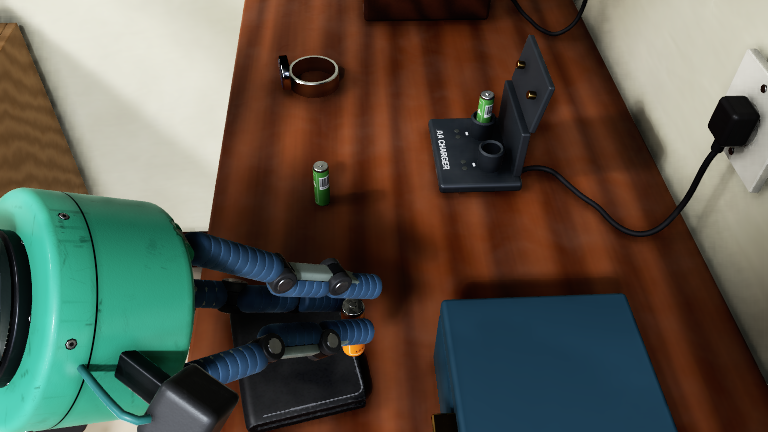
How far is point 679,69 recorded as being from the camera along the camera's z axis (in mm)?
669

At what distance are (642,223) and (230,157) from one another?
0.425 m

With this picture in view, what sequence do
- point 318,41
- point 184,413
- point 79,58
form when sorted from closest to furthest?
point 184,413
point 318,41
point 79,58

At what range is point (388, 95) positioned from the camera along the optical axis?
2.593ft

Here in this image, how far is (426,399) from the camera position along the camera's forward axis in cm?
52.2

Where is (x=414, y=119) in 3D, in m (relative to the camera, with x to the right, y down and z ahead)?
(0.035, -0.110, 0.760)

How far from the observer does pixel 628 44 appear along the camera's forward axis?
78.6cm

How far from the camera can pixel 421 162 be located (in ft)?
2.332

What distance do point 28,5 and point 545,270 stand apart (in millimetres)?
1042

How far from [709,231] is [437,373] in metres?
0.300

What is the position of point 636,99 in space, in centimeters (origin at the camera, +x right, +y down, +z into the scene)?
(29.0, -13.4, 76.9)

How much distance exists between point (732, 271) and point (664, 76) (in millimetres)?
226

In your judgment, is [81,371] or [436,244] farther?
[436,244]

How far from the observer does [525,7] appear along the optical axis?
93.8 cm

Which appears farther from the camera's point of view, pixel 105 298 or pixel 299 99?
pixel 299 99

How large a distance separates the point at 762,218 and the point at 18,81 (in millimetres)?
1167

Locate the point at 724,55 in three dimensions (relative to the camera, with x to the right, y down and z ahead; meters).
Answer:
(0.300, -0.142, 0.590)

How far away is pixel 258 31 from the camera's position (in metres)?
0.880

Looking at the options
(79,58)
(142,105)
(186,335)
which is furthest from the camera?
(142,105)

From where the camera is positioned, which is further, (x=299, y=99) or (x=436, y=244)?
(x=299, y=99)

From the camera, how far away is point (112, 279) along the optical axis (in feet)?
0.846

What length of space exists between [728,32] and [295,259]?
0.432 meters

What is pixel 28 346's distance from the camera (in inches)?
9.84
